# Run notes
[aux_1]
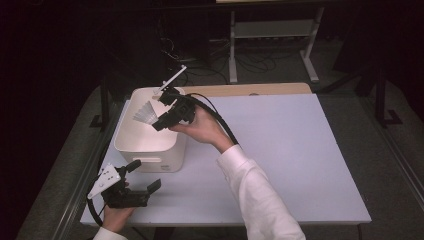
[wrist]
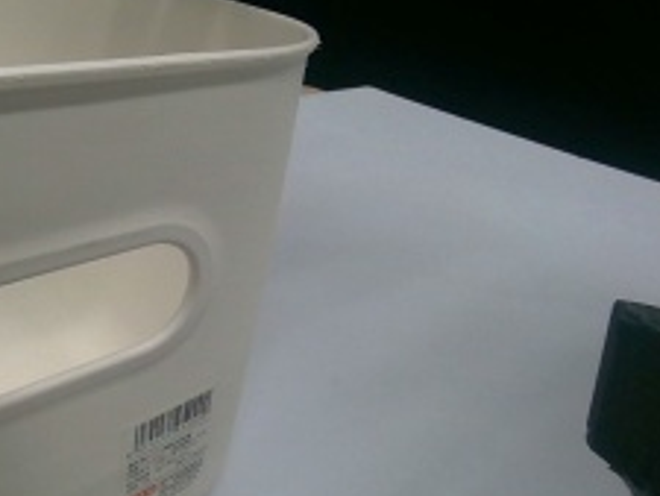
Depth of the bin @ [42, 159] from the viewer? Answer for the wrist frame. Somewhere near 100 millimetres.
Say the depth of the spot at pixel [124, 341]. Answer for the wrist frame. Roughly 243 millimetres.
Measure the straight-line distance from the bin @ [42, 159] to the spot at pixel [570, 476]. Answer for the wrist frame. Best guess: 229 millimetres.
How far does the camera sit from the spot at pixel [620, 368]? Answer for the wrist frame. Looks like 84 millimetres.
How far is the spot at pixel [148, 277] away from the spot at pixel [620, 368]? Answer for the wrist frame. Roughly 177 millimetres in a straight line.
